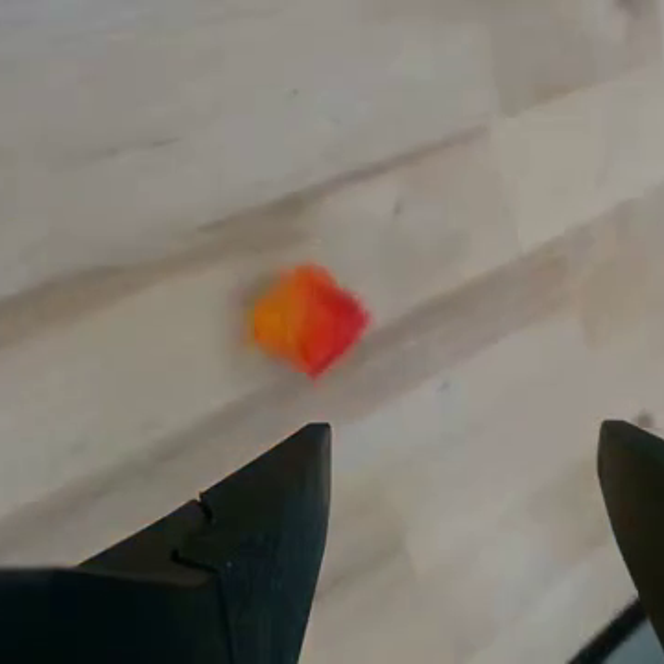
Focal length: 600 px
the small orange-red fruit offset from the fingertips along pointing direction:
47 mm
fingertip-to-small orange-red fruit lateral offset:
36 mm left
